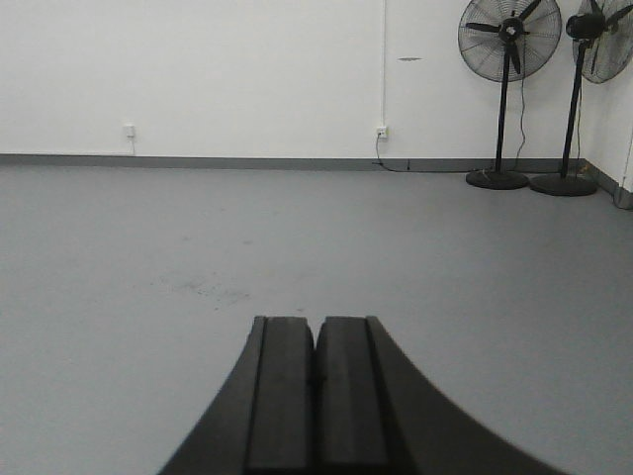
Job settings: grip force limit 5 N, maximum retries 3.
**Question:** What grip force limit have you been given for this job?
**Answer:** The grip force limit is 5 N.

**Question:** How far is the surface at 529,227 away from the white wall located at 247,79?
**Answer:** 2.21 metres

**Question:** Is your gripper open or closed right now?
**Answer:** My gripper looks closed, with its two fingers almost touching.

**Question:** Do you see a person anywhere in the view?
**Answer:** No, nobody is visible.

**Question:** I need the actual distance from the surface at 503,171 to the surface at 606,173, not the on-screen one.
**Answer:** 0.60 metres

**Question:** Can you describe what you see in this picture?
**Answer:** A mostly empty room with a grey floor and a white wall, two black pedestal fans standing at the right, and my dark gripper fingers in the foreground.

**Question:** camera to the white wall located at 247,79 distance pls
**Answer:** 3.62 metres

